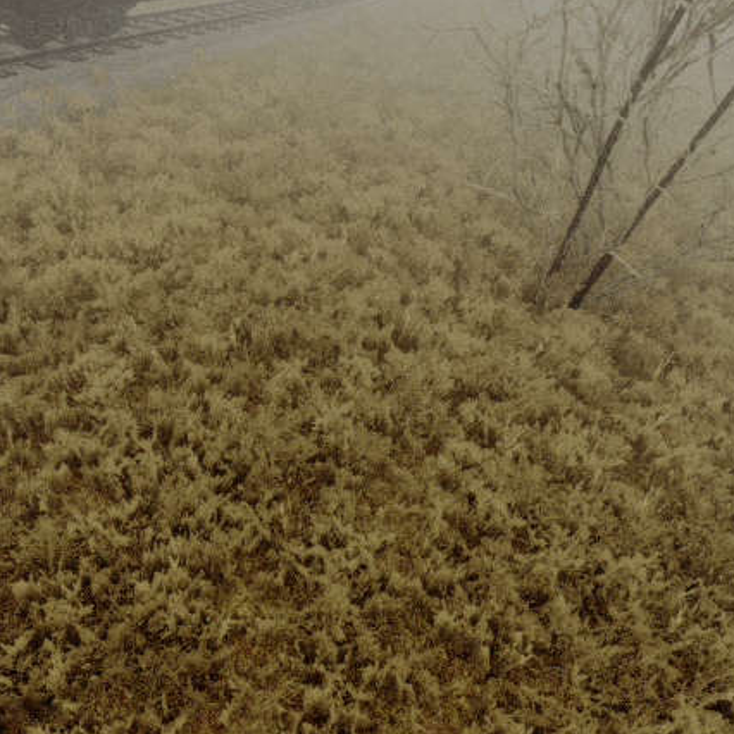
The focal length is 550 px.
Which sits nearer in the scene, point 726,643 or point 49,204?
point 726,643

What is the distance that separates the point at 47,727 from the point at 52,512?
1759mm

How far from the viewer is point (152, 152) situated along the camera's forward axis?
9246 mm

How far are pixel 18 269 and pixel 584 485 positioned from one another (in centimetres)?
697

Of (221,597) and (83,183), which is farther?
(83,183)

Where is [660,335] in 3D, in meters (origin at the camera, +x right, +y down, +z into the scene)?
(4.11, -0.48, 8.26)

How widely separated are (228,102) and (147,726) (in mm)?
12862

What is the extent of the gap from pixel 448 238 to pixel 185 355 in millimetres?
5020

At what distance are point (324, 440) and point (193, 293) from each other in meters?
2.89

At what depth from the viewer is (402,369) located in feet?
19.7

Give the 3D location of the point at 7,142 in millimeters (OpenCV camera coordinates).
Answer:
(-6364, -3982, 8970)

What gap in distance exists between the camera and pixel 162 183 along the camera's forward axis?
8.37 metres

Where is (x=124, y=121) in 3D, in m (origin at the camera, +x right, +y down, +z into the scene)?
(-4.87, -4.93, 10.38)

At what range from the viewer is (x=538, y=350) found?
721cm

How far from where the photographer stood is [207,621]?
3879 millimetres

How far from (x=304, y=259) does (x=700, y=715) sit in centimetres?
654

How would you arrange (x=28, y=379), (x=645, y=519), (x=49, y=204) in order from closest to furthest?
(x=28, y=379) < (x=645, y=519) < (x=49, y=204)

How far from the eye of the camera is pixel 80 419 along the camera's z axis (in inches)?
205

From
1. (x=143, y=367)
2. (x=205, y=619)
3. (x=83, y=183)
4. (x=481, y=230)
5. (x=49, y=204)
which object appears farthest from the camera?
(x=481, y=230)

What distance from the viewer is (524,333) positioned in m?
7.87

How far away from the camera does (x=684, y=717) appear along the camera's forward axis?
434 cm

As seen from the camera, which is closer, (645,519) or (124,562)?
(124,562)

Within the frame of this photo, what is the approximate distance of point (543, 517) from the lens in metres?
5.21
